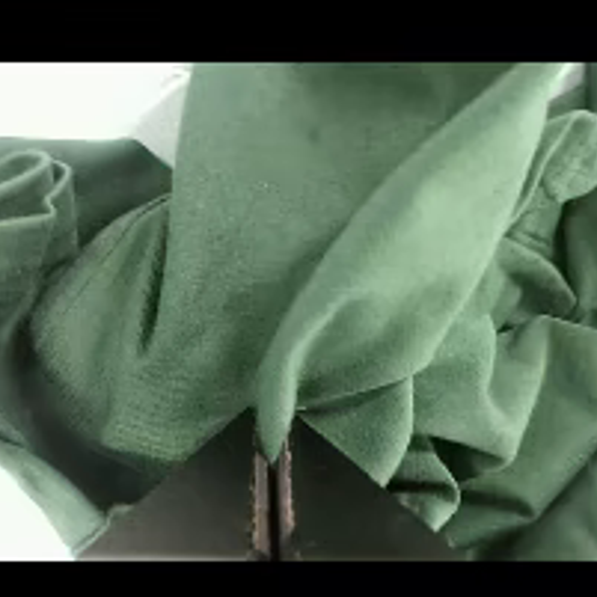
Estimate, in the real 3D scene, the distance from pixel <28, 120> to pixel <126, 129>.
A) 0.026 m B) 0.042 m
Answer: A) 0.026 m
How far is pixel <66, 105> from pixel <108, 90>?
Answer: 0.012 m
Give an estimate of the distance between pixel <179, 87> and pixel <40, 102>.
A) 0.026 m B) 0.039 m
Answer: B) 0.039 m
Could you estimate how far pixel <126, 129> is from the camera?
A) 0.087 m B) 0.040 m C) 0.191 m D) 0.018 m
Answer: C) 0.191 m
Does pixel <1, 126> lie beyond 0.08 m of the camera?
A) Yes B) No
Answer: A) Yes
